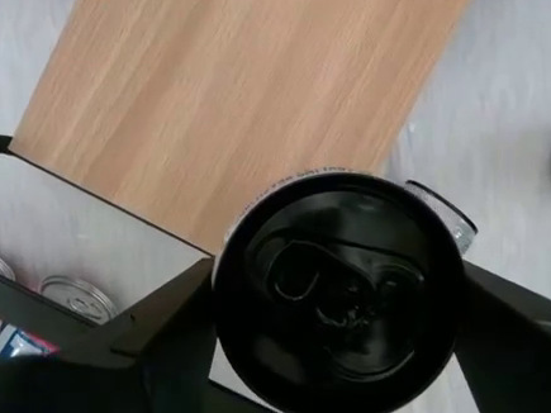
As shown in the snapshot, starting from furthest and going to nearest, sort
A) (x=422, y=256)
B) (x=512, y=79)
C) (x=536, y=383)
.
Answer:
(x=512, y=79) > (x=422, y=256) > (x=536, y=383)

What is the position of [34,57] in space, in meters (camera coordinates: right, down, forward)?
(-0.161, -0.100, 0.278)

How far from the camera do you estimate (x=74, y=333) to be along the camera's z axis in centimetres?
11.1

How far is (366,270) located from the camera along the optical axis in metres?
0.090

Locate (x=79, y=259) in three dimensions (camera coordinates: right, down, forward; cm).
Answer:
(-13.8, 3.7, 29.0)

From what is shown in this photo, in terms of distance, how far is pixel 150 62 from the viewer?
9.14 inches

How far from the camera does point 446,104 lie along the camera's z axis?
0.281 m

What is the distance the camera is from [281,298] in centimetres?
9.1

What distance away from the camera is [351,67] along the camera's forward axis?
0.233 metres

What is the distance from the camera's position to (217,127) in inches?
9.27

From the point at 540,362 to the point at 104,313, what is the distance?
0.836ft

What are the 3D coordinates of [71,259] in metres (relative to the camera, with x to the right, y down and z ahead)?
(-0.143, 0.037, 0.290)

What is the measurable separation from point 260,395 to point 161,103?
18.6 centimetres

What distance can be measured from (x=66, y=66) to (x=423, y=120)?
0.227 m

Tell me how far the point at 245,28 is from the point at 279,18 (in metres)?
0.020

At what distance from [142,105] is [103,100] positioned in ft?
0.073

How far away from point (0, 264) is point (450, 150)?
317 millimetres

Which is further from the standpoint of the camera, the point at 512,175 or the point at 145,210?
the point at 512,175

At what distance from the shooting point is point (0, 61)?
0.279m

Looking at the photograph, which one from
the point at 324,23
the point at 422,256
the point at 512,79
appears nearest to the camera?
the point at 422,256

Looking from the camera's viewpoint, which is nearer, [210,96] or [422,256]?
[422,256]

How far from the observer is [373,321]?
90 millimetres

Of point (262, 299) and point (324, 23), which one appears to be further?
point (324, 23)
